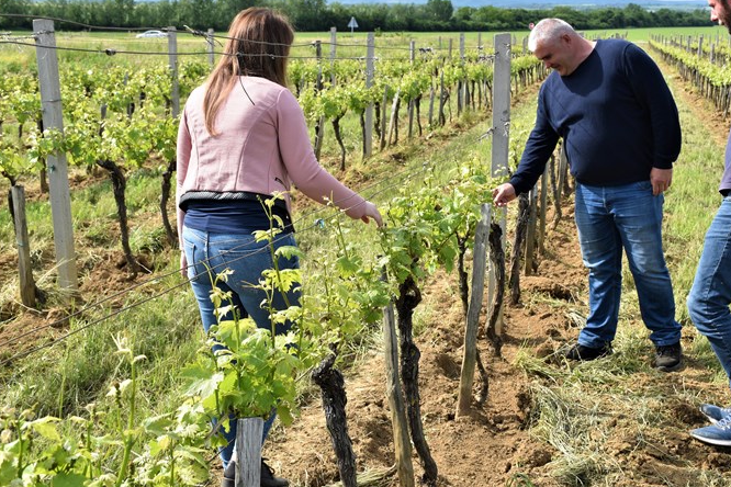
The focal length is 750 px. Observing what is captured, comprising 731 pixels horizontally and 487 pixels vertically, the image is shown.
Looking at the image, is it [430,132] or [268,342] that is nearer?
[268,342]

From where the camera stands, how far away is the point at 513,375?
4.52 meters

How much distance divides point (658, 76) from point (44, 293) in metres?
4.90

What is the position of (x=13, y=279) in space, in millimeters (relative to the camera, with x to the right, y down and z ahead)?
(-2995, 304, 6485)

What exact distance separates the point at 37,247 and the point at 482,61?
17.7m

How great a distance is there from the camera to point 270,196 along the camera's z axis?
3046 millimetres

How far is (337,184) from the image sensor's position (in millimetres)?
3146

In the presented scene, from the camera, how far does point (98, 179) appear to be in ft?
35.4

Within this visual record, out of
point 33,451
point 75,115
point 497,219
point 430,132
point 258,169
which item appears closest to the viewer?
point 258,169

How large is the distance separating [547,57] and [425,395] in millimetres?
2025

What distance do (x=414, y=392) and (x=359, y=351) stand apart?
1496 mm

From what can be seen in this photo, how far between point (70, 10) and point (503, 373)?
2329 inches

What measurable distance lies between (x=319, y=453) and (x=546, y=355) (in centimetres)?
177

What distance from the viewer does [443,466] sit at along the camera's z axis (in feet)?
11.8

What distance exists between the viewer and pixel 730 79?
1664cm

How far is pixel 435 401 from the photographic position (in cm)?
416

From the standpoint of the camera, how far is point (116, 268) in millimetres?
7110

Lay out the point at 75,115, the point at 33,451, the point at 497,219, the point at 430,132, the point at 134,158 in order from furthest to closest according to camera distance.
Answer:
the point at 430,132 > the point at 75,115 > the point at 134,158 > the point at 497,219 > the point at 33,451

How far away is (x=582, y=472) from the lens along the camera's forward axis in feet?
11.5

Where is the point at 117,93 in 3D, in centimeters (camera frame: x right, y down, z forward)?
(-403, -244, 1237)

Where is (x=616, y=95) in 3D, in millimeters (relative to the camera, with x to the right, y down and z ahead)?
(1388, -817, 4114)
